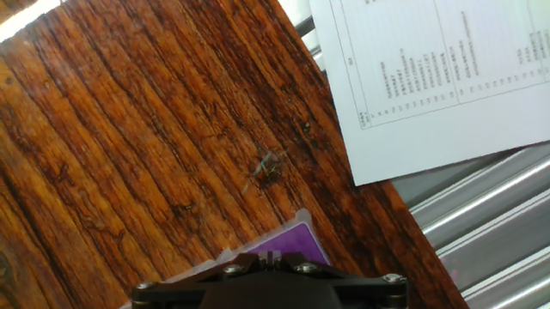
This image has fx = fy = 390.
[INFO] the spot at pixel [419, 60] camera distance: 288 millimetres
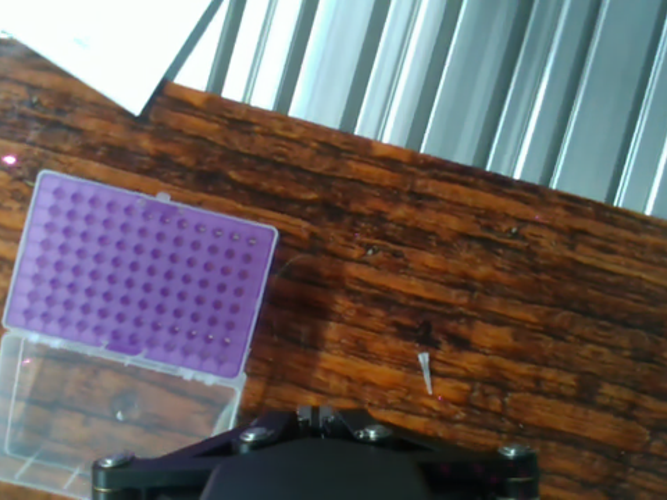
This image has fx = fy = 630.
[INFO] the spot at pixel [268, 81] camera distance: 362 millimetres
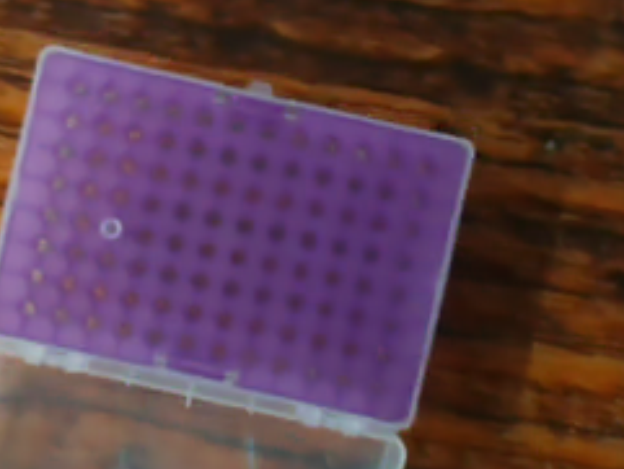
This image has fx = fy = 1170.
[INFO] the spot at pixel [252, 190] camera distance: 319 millimetres
